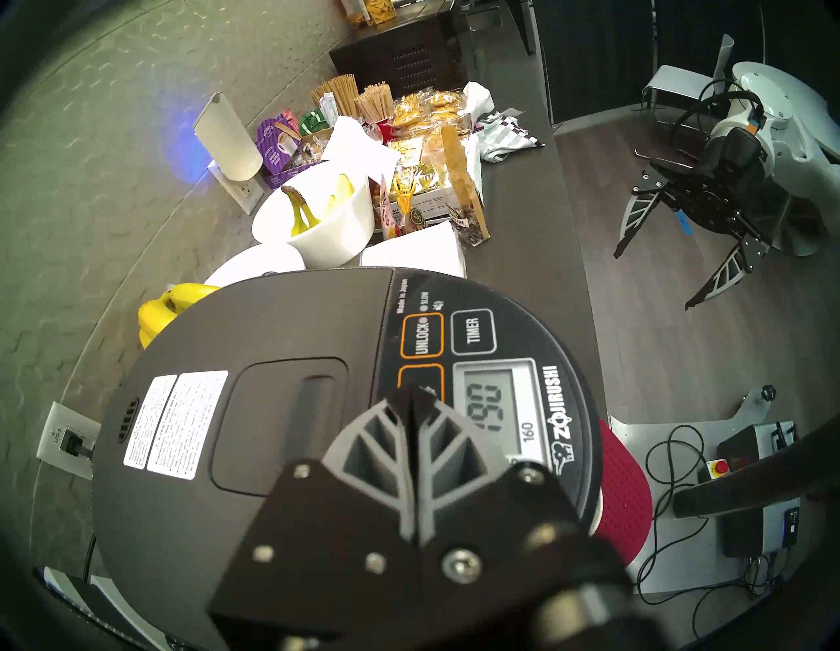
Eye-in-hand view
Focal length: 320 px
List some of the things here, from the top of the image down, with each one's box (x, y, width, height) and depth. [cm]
black microwave: [330, 0, 145, 99], 74.4 cm
snack package: [364, 0, 33, 25], 81.5 cm
white chair: [640, 34, 94, 82], 134.6 cm
snack package: [392, 93, 31, 38], 78.0 cm
snack package: [299, 109, 30, 27], 71.1 cm
purple snack box: [255, 115, 46, 60], 64.0 cm
snack package: [441, 125, 49, 122], 57.6 cm
white wall outlet: [208, 160, 56, 55], 58.8 cm
white bowl: [252, 161, 122, 108], 50.0 cm
yellow banana: [335, 174, 19, 33], 57.5 cm
snack package: [380, 176, 22, 64], 58.7 cm
yellow banana: [280, 185, 40, 52], 43.2 cm
white bowl: [205, 244, 100, 43], 46.0 cm
yellow banana: [169, 283, 50, 30], 36.5 cm
yellow banana: [138, 292, 38, 56], 34.0 cm
red mat: [594, 419, 59, 146], 30.8 cm

